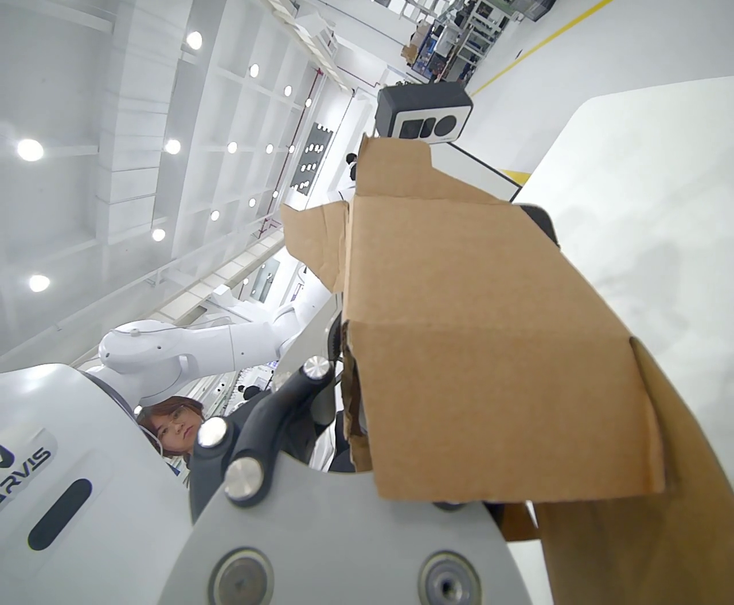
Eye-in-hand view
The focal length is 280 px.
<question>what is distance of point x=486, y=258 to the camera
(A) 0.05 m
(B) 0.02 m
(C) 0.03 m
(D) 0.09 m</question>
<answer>(D) 0.09 m</answer>
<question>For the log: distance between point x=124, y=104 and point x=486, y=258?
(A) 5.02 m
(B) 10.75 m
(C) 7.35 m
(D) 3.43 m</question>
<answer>(A) 5.02 m</answer>
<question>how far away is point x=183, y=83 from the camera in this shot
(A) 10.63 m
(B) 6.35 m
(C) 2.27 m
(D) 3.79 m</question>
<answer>(D) 3.79 m</answer>
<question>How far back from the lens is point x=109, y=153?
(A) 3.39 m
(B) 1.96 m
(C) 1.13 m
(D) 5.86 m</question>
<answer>(A) 3.39 m</answer>
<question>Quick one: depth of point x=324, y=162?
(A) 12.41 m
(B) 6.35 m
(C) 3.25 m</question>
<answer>(B) 6.35 m</answer>
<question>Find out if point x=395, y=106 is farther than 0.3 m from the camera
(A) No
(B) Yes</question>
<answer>(A) No</answer>
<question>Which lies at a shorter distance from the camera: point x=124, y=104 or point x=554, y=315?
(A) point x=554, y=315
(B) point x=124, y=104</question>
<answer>(A) point x=554, y=315</answer>
